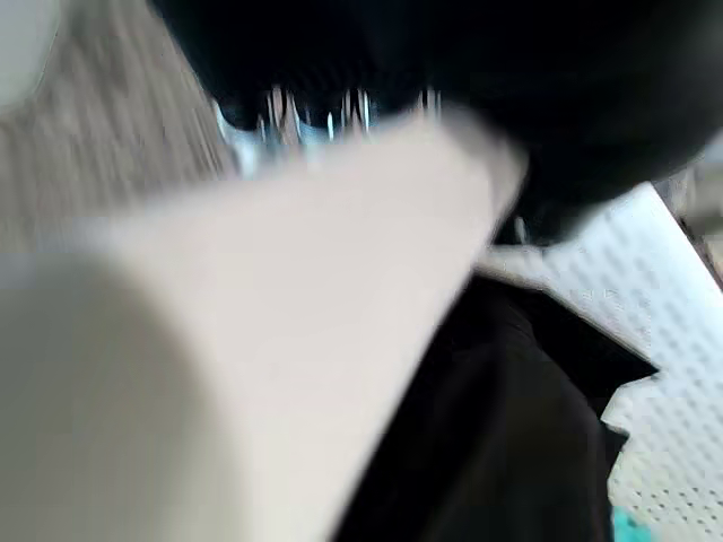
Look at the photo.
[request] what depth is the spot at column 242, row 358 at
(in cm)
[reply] 4.9
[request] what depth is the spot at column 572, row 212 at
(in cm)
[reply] 7.9
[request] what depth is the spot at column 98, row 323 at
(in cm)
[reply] 4.2
